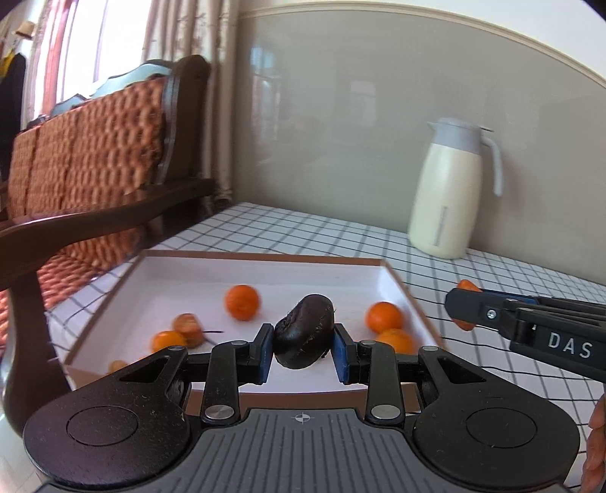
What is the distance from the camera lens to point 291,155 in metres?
0.681

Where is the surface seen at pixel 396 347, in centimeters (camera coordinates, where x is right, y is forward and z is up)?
(8.8, 24.7, -8.0)

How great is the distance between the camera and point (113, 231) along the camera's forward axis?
419 millimetres

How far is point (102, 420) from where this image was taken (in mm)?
48

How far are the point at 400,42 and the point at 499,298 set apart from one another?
2.138ft

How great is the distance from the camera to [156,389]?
0.065 metres

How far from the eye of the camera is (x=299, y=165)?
0.684m

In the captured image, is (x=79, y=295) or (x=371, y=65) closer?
(x=79, y=295)

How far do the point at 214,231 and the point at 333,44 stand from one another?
0.528 meters

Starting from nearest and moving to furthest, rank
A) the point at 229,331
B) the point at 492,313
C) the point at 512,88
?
1. the point at 492,313
2. the point at 229,331
3. the point at 512,88

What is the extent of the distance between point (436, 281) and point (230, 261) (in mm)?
325

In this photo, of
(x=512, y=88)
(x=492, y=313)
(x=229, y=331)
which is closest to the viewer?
(x=492, y=313)

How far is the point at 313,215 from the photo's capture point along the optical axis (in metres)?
0.675

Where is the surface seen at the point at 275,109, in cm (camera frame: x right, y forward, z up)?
(-7.1, 64.4, 39.1)

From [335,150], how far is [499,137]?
40.6cm

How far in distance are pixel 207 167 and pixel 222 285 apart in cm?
46.7

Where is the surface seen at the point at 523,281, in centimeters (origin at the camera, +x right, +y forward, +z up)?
(45.6, 45.6, -3.8)

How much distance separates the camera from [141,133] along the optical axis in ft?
1.842

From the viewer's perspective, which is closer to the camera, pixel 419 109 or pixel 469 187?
pixel 469 187

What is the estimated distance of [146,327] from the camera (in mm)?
276

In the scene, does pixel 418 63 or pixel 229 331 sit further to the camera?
pixel 418 63

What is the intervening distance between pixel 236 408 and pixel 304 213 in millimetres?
642

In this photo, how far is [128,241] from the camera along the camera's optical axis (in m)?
0.601
